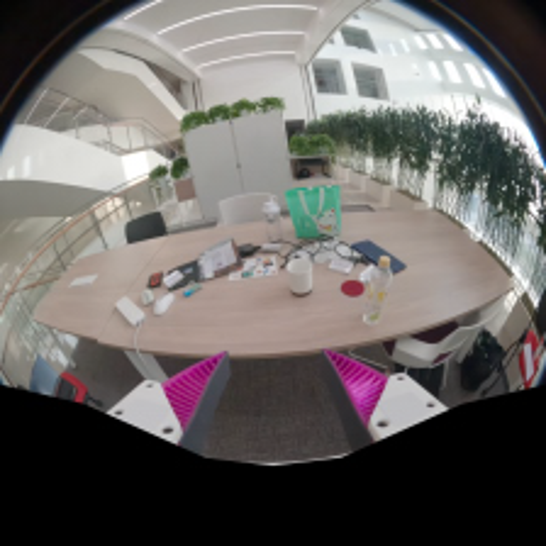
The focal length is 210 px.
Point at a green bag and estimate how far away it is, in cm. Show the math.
Pixel: (313, 213)
Edge pixels: (288, 212), (340, 212)
Apparent span = 340 - 288 = 52 px
True span: about 25.6 cm
Distance = focal length * true span / apparent span = 210 * 25.6 / 52 = 103.4 cm
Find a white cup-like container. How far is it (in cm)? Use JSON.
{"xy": [303, 276], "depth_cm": 70.7}
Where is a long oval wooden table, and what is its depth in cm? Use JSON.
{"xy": [147, 274], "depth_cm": 104.2}
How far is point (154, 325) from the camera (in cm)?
71.5
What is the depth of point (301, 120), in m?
5.743
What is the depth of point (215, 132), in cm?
263.3
